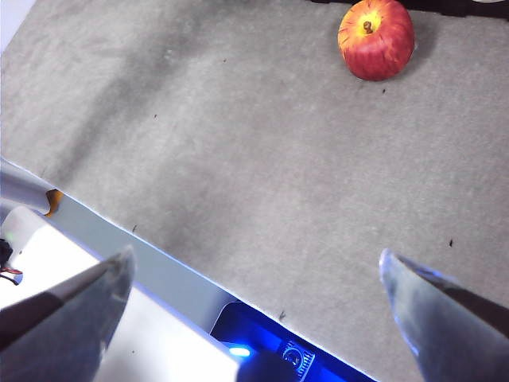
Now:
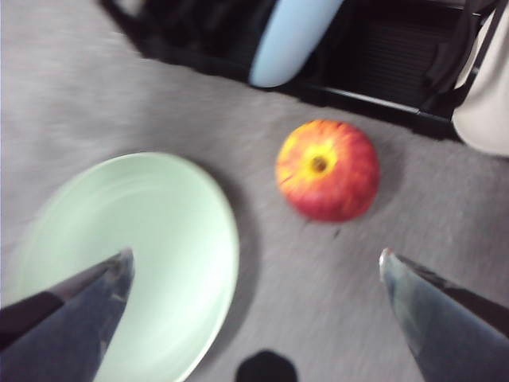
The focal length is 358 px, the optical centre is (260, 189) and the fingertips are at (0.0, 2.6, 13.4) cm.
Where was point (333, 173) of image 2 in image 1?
[377, 31]
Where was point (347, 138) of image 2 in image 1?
[388, 4]
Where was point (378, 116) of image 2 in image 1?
[416, 6]
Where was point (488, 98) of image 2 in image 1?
out of view
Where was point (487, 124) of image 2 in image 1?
out of view
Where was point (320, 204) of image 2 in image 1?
[368, 53]
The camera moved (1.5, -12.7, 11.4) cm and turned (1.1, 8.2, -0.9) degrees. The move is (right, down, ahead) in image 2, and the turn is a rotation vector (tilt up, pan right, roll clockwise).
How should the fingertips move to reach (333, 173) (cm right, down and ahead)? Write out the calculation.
Same point in image 1: (377, 31)
Lens distortion: small
With the camera's turn undone = (377, 31) rotated by (-1.1, -8.2, 0.9) degrees = (324, 46)
Disparity in y = 46 - 173 = -127 px
Pixels from centre = 46 - 189 = -143 px
Depth = (focal length · move down - pixels from centre · move ahead) / disparity = (358 · (-12.7) - (-143) · 11.4) / (-127) = (-4546.6 - (-1630.2)) / (-127) = -2916.4 / (-127) = 23.0 cm
Right of the camera = (x - centre x) · depth / focal length = (333 - 260) · 23.0 / 358 = 4.7 cm
Down from the camera = (y - centre y) · depth / focal length = (173 - 189) · 23.0 / 358 = -1.0 cm
From the fingertips = (right, down, depth) - fingertips = (4.7, -1.0, 23.0) - (0.0, 2.6, 13.4) = (4.7, -3.6, 9.6) cm
Would the fingertips close on that exact spot? no
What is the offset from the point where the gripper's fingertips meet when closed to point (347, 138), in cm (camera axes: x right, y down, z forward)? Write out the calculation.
Same point in image 1: (388, 4)
Lens distortion: small
With the camera's turn undone = (388, 4) rotated by (-1.1, -8.2, 0.9) degrees = (334, 21)
Disparity in y = 21 - 138 = -117 px
Pixels from centre = 21 - 189 = -168 px
Depth = (focal length · move down - pixels from centre · move ahead) / disparity = (358 · (-12.7) - (-168) · 11.4) / (-117) = (-4546.6 - (-1915.2)) / (-117) = -2631.4 / (-117) = 22.5 cm
Right of the camera = (x - centre x) · depth / focal length = (347 - 260) · 22.5 / 358 = 5.5 cm
Down from the camera = (y - centre y) · depth / focal length = (138 - 189) · 22.5 / 358 = -3.2 cm
From the fingertips = (right, down, depth) - fingertips = (5.5, -3.2, 22.5) - (0.0, 2.6, 13.4) = (5.5, -5.8, 9.1) cm
Would the fingertips close on that exact spot? no
